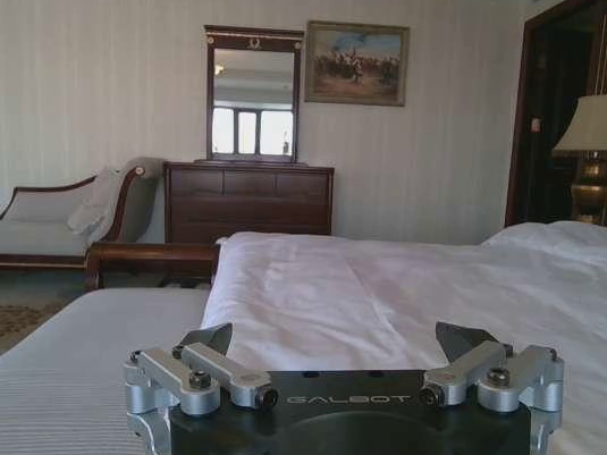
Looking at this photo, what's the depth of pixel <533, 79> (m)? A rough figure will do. 3.50
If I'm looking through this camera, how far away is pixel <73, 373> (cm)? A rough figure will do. 92
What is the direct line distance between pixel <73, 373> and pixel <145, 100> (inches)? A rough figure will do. 112
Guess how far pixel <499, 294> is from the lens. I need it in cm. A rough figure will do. 97
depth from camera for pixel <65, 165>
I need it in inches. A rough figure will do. 133
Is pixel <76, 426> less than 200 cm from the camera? Yes.
